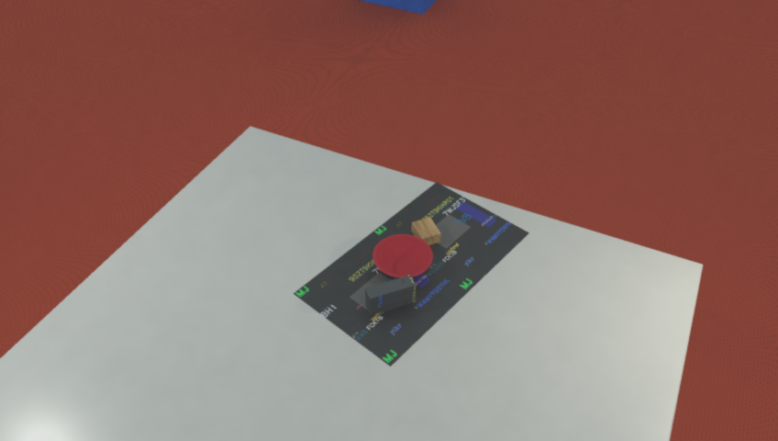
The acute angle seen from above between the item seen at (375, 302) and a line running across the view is 22 degrees.
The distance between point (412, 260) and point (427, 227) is 7.1 cm.
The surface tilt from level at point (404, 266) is 0 degrees.
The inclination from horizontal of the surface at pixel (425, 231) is 0 degrees.
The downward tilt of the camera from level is 44 degrees.
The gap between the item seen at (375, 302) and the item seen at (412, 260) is 0.5 cm.
